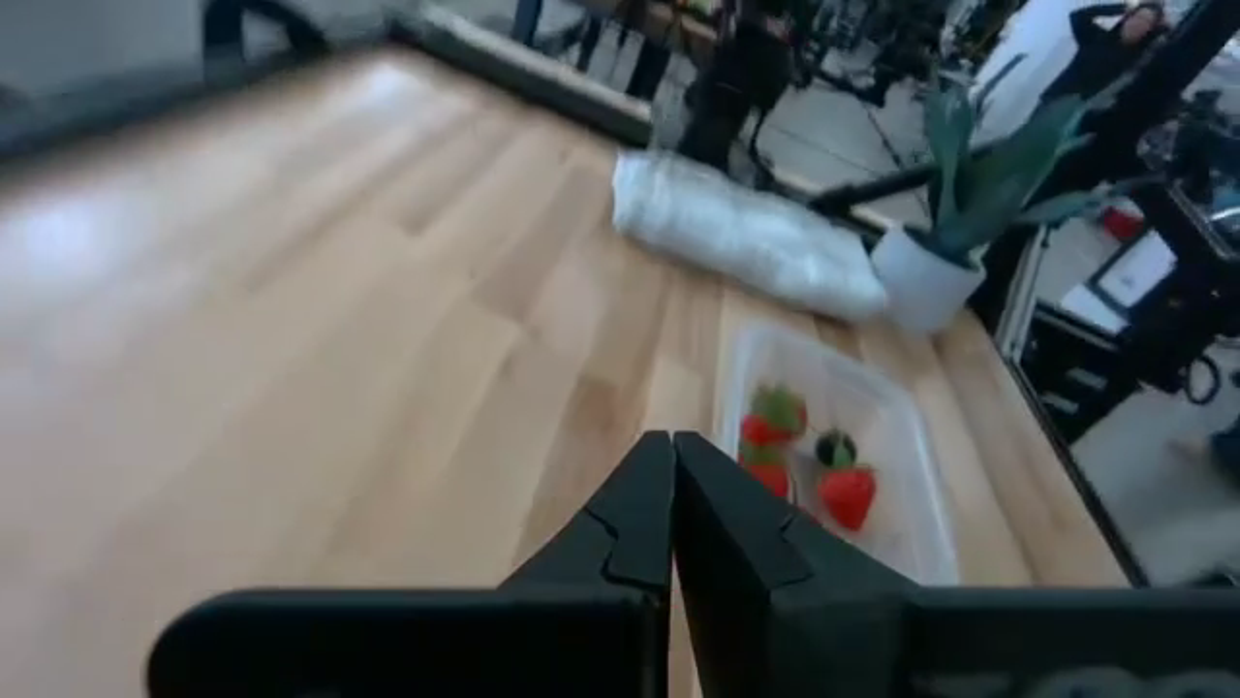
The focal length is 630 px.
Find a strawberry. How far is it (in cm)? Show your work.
Pixel: (845, 485)
Endpoints: (847, 470), (847, 528)
Span in the image = 528 − 470 = 58 px
True span ≈ 3.4 cm
Distance = focal length × true span / span in the image = 630 × 3.4 / 58 = 36.9 cm
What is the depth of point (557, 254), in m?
0.477
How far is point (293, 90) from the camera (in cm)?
51.6
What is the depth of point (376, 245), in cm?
40.3
